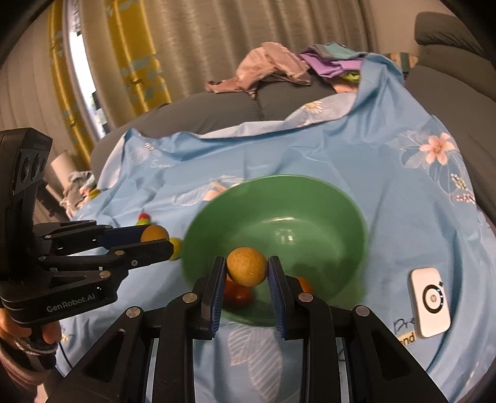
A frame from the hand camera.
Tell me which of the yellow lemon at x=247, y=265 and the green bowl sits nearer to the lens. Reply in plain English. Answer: The yellow lemon is nearer.
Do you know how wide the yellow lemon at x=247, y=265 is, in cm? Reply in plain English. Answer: Around 2.4 centimetres, I'd say.
